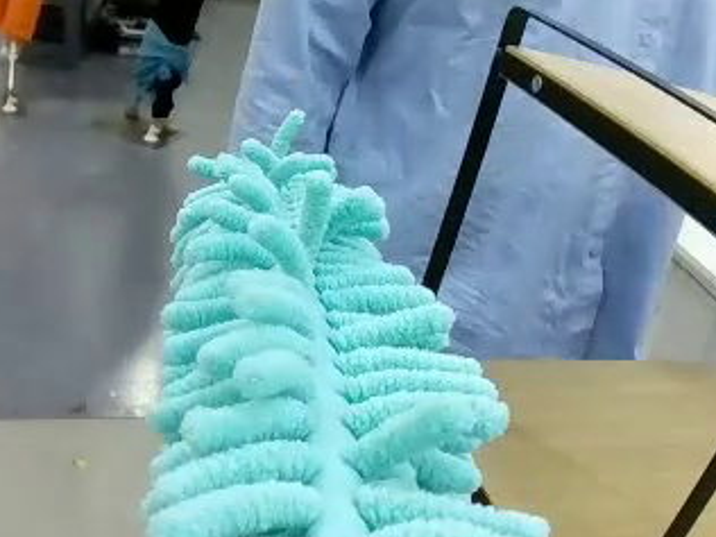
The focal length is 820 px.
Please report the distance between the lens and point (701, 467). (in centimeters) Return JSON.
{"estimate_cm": 43.0}
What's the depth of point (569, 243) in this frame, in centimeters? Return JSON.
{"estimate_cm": 68.6}
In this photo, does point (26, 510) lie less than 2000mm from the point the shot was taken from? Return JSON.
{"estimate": true}
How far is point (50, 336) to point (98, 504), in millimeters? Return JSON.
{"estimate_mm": 606}
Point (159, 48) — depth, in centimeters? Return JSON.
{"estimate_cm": 315.7}
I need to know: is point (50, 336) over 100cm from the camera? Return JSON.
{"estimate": true}
